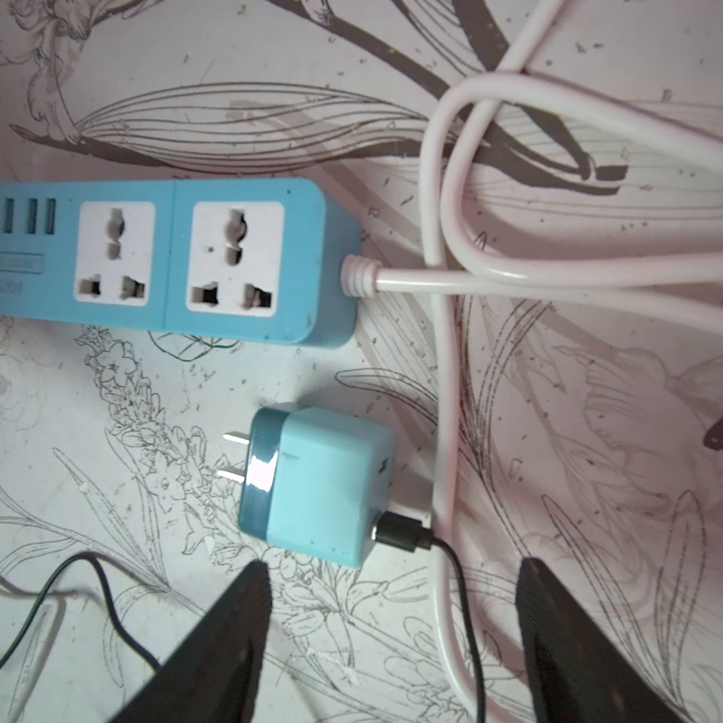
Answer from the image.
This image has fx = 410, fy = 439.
> From the tips of the fingers, how far is it to the blue power strip seen at [184, 257]?
11 centimetres
> Project the fingertip-to-teal charger plug seen at [316, 475] vector onto the approach axis: how long is it?
4 centimetres
